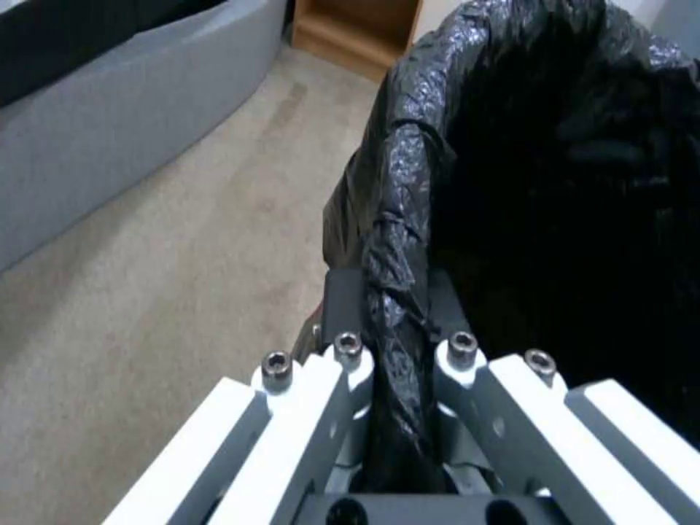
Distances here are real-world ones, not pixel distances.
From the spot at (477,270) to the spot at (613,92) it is 0.096 meters.
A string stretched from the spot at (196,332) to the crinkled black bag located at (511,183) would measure 0.472 meters.
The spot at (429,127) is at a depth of 0.112 meters.
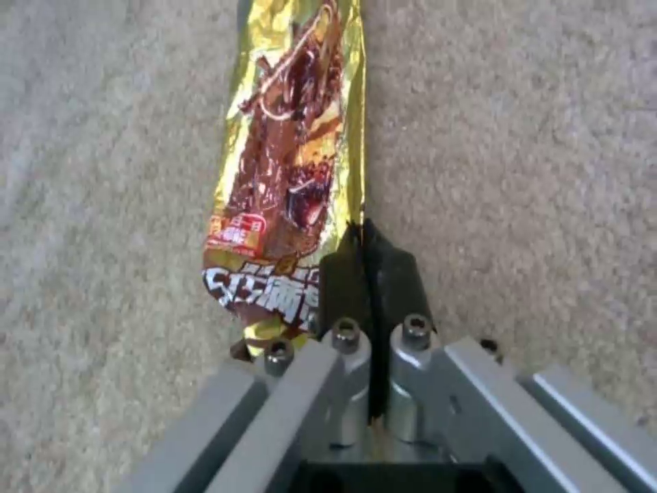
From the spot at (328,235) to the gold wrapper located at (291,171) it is 0.028 meters.
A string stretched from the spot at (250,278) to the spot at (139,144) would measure 0.097 meters.
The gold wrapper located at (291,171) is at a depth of 0.144 meters.
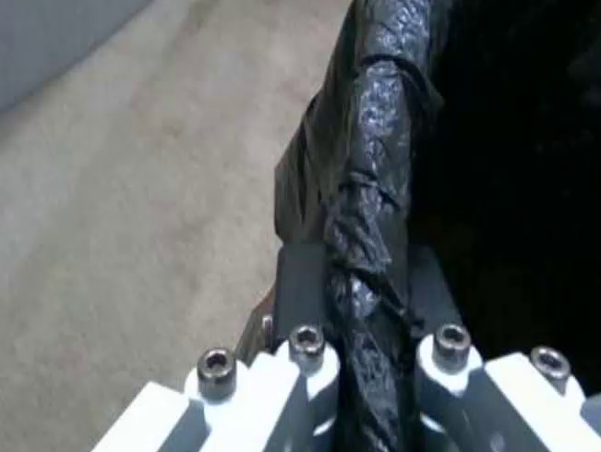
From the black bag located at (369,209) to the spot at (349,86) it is 0.030 meters.
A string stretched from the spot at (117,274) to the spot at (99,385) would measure 0.118 meters.
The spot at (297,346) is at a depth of 0.091 meters.
